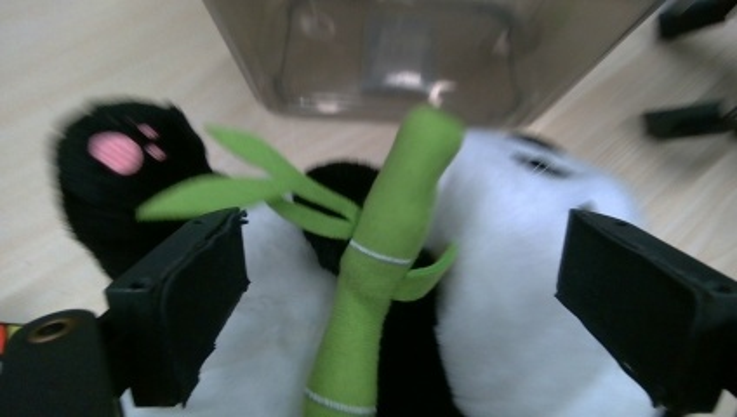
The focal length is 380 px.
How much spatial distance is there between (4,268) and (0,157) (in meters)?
0.074

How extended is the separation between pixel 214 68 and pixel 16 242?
0.516ft

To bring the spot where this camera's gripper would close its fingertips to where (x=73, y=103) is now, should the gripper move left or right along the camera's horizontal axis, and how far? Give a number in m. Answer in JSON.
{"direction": "left", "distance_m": 0.204}

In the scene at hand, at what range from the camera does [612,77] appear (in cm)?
27.2

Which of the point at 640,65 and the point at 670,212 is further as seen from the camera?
the point at 640,65

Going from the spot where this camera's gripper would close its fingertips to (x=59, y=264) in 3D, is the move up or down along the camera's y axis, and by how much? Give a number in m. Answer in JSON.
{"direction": "down", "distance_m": 0.024}

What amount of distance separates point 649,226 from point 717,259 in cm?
4.2

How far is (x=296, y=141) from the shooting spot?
24.3cm

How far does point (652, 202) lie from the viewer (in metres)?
0.238

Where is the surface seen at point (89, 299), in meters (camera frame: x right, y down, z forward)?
(-0.153, 0.050, 0.205)

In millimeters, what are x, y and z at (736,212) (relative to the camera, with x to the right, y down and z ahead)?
(233, 2, 238)

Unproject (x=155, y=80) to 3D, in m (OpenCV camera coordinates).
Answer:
(-0.145, -0.087, 0.256)

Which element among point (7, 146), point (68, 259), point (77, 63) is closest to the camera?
point (68, 259)

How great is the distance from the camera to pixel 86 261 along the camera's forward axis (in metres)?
0.212

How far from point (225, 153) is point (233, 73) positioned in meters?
0.063

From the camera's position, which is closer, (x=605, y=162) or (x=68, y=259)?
(x=68, y=259)

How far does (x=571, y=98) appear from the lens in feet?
0.866

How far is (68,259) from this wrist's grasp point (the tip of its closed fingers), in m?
0.206

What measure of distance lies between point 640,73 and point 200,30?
0.323 metres

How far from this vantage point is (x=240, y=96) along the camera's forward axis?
0.832 ft

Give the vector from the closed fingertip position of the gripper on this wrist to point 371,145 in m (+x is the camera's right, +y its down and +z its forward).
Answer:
(-0.008, -0.049, 0.131)

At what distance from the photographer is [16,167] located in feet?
0.755

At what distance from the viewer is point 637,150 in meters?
0.251

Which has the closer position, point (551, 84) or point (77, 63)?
point (551, 84)

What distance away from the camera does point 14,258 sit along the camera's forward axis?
0.211 meters

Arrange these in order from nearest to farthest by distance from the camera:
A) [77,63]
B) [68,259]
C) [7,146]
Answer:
[68,259]
[7,146]
[77,63]
